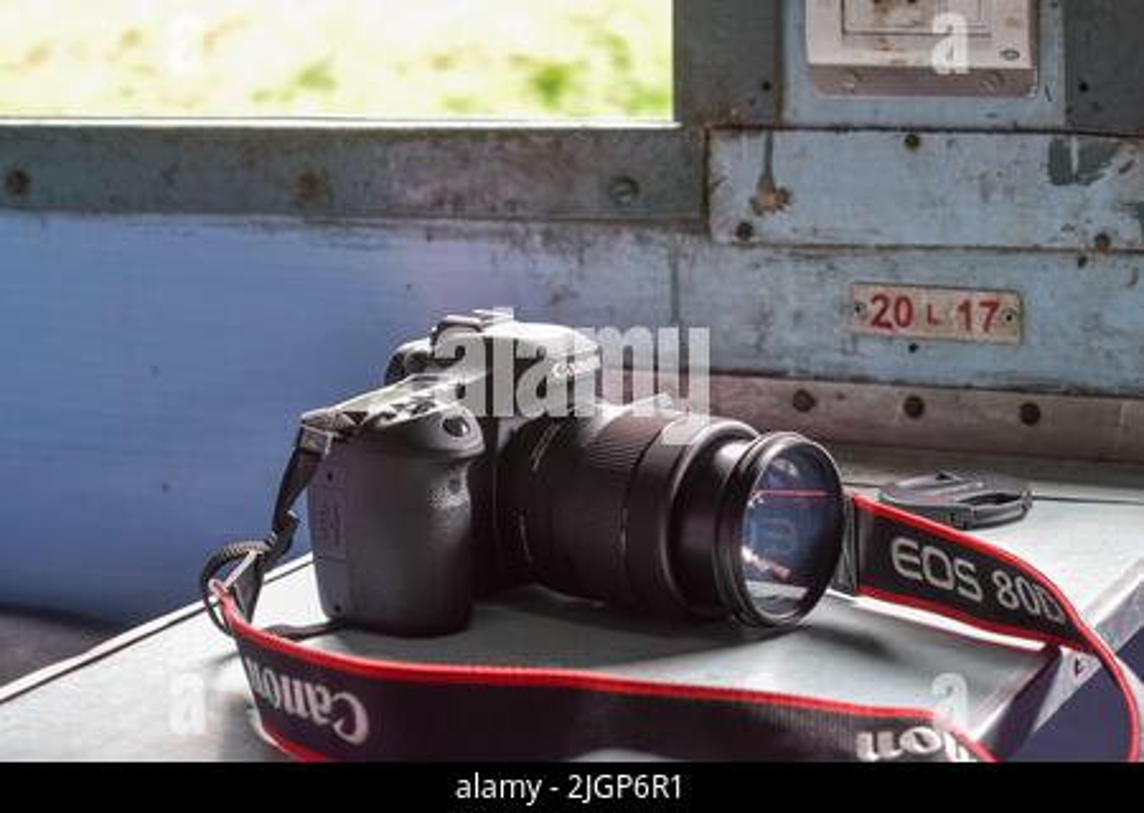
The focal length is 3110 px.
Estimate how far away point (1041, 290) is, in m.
1.46
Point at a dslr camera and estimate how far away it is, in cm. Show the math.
Location: (558, 494)
Edge pixels: (324, 468), (842, 524)
Size in pixels = √((842 − 324)² + (524 − 468)²) = 521 px
Real size ≈ 20.5 cm
Distance from the camera = focal length × real size / size in pixels = 3110 × 20.5 / 521 = 122.4 cm
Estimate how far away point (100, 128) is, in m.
1.62
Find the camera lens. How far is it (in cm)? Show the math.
Location: (674, 514)
Edge pixels: (499, 489), (840, 539)
Size in pixels = √((840 − 499)² + (539 − 489)²) = 345 px
Real size ≈ 13.5 cm
Distance from the camera = focal length × real size / size in pixels = 3110 × 13.5 / 345 = 121.7 cm
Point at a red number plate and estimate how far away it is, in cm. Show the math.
Location: (939, 313)
Edge pixels: (855, 308), (1023, 318)
Size in pixels = √((1023 − 855)² + (318 − 308)²) = 168 px
Real size ≈ 8.0 cm
Distance from the camera = focal length × real size / size in pixels = 3110 × 8.0 / 168 = 148.1 cm
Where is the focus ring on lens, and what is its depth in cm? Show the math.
Location: (662, 511)
Edge pixels: (649, 608), (690, 417)
Size in pixels = √((690 − 649)² + (608 − 417)²) = 195 px
Real size ≈ 7.6 cm
Distance from the camera = focal length × real size / size in pixels = 3110 × 7.6 / 195 = 121.2 cm
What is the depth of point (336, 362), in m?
1.61
